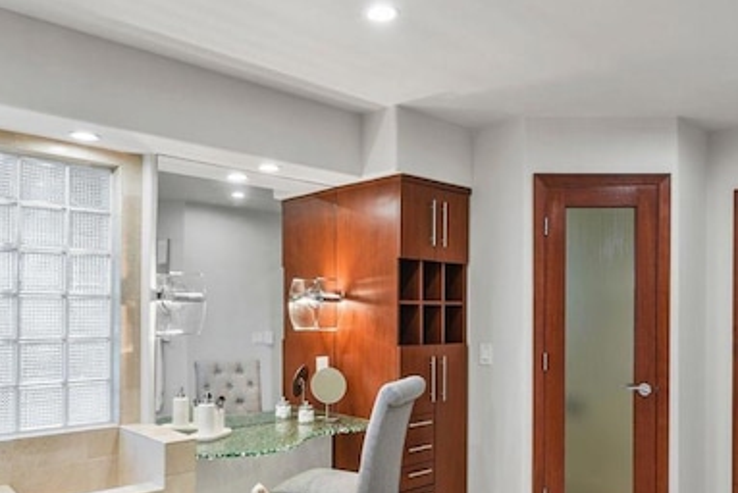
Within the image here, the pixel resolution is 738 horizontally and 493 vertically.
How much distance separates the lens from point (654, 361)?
3.53 meters

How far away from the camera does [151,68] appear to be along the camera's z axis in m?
2.88

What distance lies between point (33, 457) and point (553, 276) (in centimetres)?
284

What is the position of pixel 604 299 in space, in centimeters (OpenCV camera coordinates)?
(136, 31, 363)

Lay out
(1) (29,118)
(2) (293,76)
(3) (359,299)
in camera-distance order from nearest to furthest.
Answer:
(1) (29,118) → (2) (293,76) → (3) (359,299)

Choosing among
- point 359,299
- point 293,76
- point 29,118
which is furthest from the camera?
point 359,299

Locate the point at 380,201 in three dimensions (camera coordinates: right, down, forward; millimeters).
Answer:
(67, -252, 3692)

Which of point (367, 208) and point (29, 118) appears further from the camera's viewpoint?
point (367, 208)

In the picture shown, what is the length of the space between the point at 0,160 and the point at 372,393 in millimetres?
2207

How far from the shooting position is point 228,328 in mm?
3639

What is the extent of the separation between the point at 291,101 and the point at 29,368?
6.07ft

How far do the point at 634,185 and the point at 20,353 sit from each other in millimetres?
3334

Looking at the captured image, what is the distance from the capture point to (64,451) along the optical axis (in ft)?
9.41

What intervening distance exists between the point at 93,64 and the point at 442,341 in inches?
92.9

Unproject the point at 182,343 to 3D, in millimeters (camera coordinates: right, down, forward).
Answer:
(-1012, 532, 3372)

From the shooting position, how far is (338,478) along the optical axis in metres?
3.19

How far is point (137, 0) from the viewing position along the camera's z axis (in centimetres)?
240

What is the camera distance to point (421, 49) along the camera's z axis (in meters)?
2.81

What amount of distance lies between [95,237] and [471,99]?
2057mm

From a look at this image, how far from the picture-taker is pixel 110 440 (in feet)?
9.90

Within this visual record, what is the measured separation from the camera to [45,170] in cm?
303

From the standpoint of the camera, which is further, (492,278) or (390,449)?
(492,278)

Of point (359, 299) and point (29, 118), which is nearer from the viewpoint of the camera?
point (29, 118)
